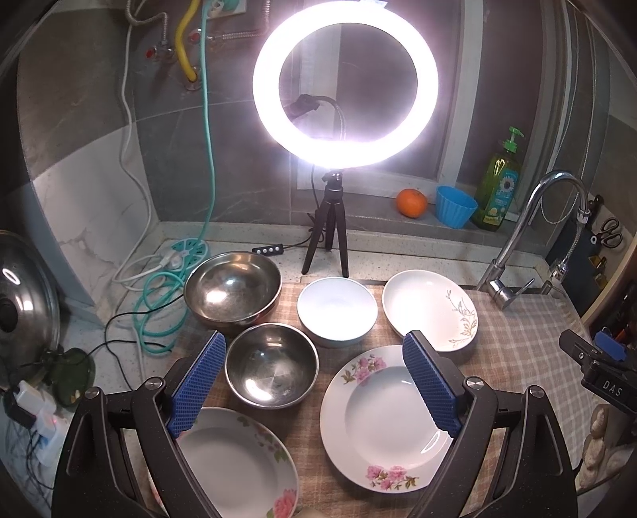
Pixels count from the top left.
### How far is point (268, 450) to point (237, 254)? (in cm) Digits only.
29.2

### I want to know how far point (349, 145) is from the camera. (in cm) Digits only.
33.2

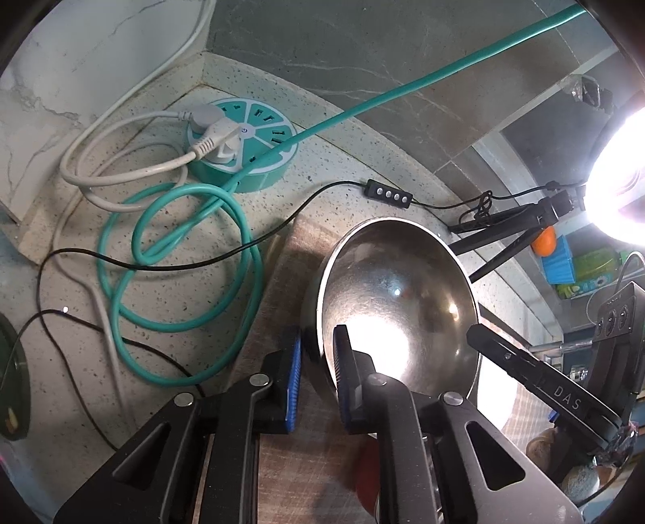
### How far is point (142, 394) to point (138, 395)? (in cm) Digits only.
0.5

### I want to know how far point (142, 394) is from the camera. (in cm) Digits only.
13.8

